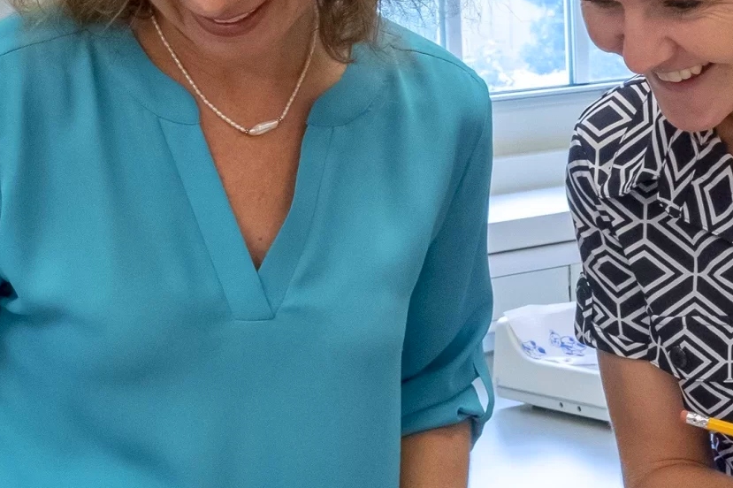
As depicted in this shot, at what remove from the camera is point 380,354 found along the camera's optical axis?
129 cm

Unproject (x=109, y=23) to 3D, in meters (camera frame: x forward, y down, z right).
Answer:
(1.29, -0.17, -0.19)

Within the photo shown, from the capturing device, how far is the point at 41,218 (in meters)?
1.23

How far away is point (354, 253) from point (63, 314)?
0.74 ft

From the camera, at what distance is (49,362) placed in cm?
122

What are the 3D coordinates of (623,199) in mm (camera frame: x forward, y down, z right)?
(1418, -38, 217)

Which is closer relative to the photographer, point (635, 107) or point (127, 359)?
point (127, 359)

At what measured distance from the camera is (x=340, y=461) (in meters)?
1.28

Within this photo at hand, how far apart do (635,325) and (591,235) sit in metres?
0.09

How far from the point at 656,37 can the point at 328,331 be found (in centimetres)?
32

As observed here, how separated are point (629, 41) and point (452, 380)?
372 mm

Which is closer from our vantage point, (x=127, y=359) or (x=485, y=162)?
(x=127, y=359)

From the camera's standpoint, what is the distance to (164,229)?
49.3 inches

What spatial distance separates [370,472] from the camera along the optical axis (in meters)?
1.30

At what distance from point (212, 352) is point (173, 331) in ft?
0.11

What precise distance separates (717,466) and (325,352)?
41 cm

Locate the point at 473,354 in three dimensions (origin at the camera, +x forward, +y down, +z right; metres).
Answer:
(1.47, 0.10, 0.09)

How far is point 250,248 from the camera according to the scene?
4.20 ft

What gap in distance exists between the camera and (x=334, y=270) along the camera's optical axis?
1.28 meters

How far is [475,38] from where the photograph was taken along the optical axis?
3.14 meters
